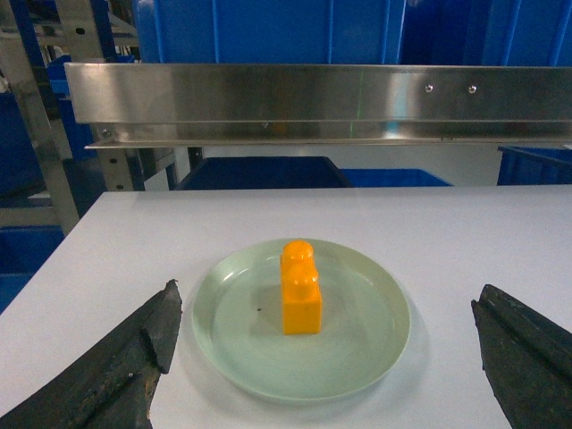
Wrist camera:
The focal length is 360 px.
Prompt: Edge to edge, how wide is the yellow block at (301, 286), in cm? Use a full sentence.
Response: A grasp on the yellow block at (301, 286) requires a jaw opening of about 2.9 cm.

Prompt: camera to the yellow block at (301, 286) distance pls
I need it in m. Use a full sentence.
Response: The camera is separated from the yellow block at (301, 286) by 0.273 m.

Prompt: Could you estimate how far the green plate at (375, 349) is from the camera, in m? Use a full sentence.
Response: The green plate at (375, 349) has a depth from the camera of 0.279 m.

